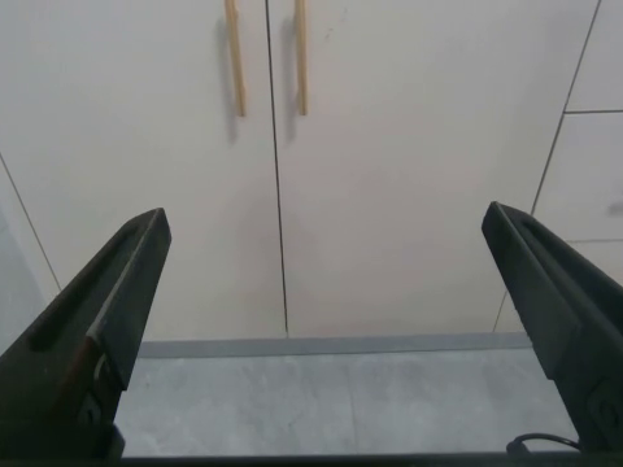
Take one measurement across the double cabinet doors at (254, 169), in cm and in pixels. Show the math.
Physical size ≈ 79.0 cm
Opposite edges: (8, 169), (543, 169)
Apparent size = 543 - 8 = 535 px
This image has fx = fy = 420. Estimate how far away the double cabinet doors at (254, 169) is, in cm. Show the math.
Distance from the camera = focal length * physical size / apparent size = 420 * 79.0 / 535 = 62.0 cm
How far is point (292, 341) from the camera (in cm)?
89.9
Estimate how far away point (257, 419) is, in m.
0.83
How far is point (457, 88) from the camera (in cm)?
55.3
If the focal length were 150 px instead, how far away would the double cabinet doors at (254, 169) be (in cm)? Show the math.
Distance from the camera = focal length * physical size / apparent size = 150 * 79.0 / 535 = 22.1 cm
